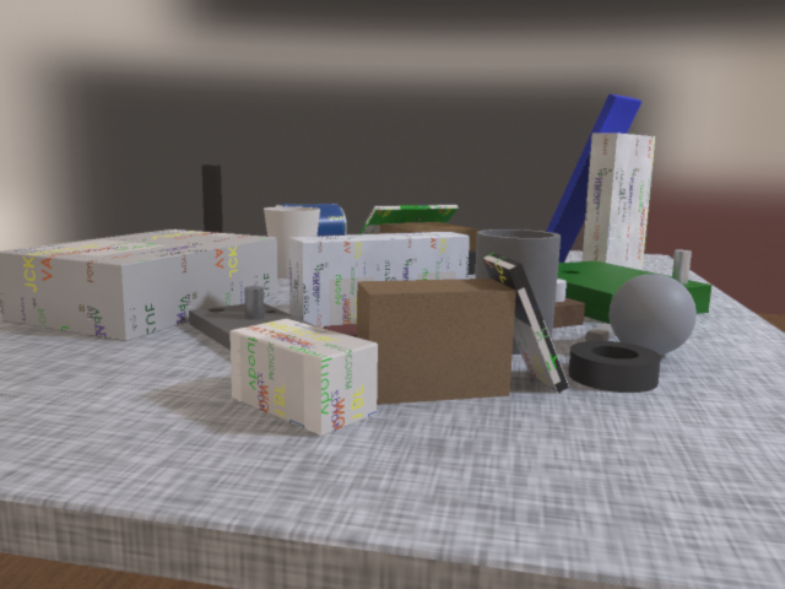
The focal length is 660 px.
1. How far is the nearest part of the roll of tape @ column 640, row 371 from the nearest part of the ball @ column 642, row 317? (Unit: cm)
About 1.9 cm
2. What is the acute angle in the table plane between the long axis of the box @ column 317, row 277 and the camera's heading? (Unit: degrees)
About 63 degrees
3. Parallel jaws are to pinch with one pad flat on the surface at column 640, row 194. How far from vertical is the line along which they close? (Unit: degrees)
About 90 degrees
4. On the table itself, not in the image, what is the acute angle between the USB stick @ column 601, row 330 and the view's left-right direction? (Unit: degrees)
About 52 degrees
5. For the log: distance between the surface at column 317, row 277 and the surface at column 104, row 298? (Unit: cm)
About 17.4 cm
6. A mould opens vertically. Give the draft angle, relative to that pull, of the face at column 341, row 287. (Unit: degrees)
About 0 degrees
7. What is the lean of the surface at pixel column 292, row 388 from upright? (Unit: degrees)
About 0 degrees
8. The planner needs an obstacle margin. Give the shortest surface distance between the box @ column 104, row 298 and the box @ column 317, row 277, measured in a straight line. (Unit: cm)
About 8.1 cm
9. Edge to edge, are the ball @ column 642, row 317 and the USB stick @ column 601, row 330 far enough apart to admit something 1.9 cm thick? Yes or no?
No
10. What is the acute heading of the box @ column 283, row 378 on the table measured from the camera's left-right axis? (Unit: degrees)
About 42 degrees
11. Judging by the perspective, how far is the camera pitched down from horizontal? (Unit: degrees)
About 12 degrees
